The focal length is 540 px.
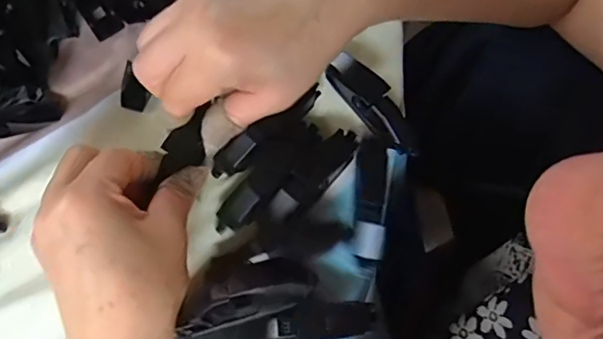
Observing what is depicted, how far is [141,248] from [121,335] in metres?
0.038

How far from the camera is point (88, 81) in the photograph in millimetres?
328

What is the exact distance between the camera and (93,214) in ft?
0.780

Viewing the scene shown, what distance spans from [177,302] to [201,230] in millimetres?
65

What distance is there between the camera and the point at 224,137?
29.9 centimetres

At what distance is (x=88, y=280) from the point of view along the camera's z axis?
234mm

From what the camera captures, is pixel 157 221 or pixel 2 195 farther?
pixel 2 195

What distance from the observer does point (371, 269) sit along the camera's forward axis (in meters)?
0.294

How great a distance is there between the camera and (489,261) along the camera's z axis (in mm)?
417

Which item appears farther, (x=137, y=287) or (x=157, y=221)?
(x=157, y=221)

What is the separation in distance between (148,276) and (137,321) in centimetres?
2.0

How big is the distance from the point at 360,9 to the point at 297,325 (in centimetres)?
16.4

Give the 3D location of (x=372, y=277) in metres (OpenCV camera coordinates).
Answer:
(0.039, 0.059, 0.294)

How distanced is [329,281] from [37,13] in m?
0.239

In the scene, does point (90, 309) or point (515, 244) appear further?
point (515, 244)

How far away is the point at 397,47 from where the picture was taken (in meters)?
0.348

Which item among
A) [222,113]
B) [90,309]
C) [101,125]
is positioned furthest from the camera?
[101,125]

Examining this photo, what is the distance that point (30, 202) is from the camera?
1.017ft

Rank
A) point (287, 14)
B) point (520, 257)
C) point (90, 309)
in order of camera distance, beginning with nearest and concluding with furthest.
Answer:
point (90, 309)
point (287, 14)
point (520, 257)

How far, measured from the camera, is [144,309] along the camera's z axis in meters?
0.237

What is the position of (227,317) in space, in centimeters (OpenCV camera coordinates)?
(-3.9, 7.7, 28.0)

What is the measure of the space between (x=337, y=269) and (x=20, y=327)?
0.171m

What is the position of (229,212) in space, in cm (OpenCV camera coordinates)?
(-4.0, 2.4, 30.1)
